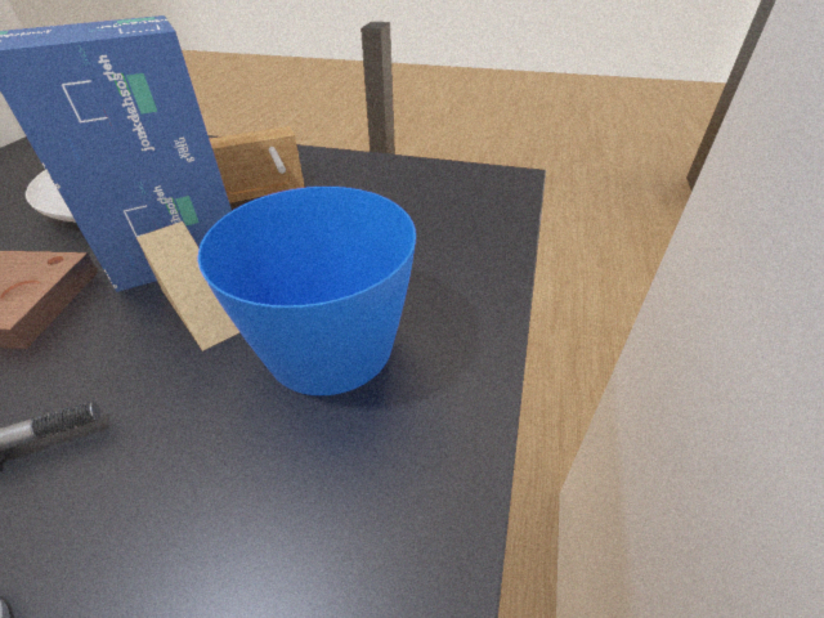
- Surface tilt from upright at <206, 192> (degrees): 0 deg
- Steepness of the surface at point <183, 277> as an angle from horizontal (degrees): 31 deg
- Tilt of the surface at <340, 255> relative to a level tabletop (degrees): 78 deg
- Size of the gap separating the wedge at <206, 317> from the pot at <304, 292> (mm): 28 mm
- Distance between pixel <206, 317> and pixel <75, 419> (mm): 125 mm
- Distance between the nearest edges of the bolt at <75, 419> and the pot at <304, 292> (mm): 117 mm
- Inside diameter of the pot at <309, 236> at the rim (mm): 150 mm
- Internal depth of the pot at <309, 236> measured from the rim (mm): 112 mm
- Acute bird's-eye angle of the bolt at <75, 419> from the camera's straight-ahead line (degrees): 67 deg
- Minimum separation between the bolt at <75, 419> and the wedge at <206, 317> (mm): 86 mm
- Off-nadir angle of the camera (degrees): 48 deg
